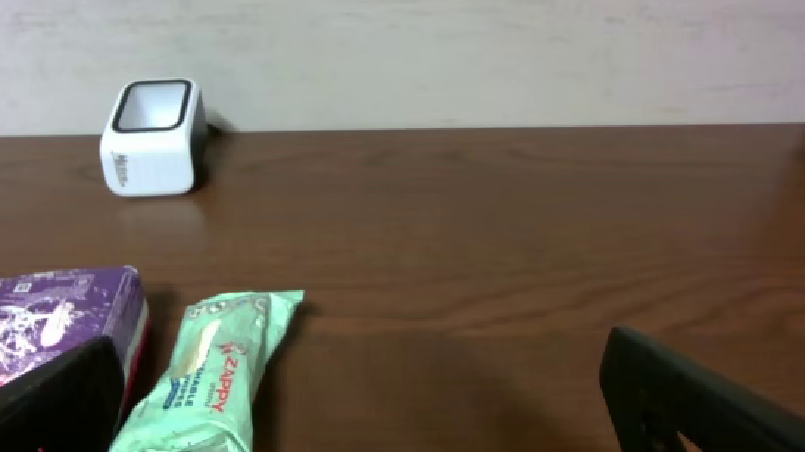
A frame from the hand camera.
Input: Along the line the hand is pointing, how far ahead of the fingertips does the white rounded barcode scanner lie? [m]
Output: 0.387
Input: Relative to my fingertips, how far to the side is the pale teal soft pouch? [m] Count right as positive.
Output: -0.078
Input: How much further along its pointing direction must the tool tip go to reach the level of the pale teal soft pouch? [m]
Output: 0.087
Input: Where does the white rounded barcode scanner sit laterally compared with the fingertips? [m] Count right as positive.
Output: -0.198
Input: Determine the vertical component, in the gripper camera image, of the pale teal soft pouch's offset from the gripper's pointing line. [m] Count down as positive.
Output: +0.116
